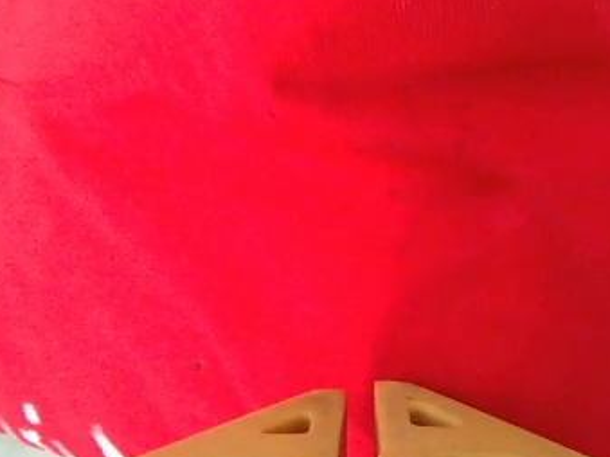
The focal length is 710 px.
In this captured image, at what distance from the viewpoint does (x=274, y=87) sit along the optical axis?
0.300 feet

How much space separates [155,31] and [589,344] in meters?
0.076

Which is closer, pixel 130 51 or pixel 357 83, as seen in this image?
pixel 357 83

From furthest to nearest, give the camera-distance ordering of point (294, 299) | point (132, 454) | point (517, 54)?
1. point (132, 454)
2. point (294, 299)
3. point (517, 54)

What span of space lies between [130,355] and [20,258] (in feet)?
0.143

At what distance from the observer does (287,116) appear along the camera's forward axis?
0.094 meters

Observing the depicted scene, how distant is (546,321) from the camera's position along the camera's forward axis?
91mm

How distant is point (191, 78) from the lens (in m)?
0.105

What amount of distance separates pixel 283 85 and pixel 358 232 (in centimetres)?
2.3

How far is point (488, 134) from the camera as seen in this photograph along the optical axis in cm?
8.9

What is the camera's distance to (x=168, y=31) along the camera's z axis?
10.4 cm

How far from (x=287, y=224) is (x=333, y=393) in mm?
28

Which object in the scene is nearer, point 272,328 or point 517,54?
point 517,54

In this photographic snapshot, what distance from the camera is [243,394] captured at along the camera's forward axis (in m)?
0.122

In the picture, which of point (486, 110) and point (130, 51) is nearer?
point (486, 110)

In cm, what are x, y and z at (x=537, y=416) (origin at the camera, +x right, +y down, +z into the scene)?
(3.0, 2.4, 9.2)

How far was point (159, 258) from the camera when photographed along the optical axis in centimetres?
12.9

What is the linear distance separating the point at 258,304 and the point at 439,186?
3.8 centimetres

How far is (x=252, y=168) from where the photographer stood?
4.28 inches

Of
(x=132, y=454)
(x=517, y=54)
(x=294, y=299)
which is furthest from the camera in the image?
(x=132, y=454)

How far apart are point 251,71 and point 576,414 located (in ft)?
0.203

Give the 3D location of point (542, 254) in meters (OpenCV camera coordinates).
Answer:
(0.031, 0.003, 0.090)

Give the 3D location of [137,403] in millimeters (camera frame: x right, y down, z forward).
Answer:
(-33, 34, 147)
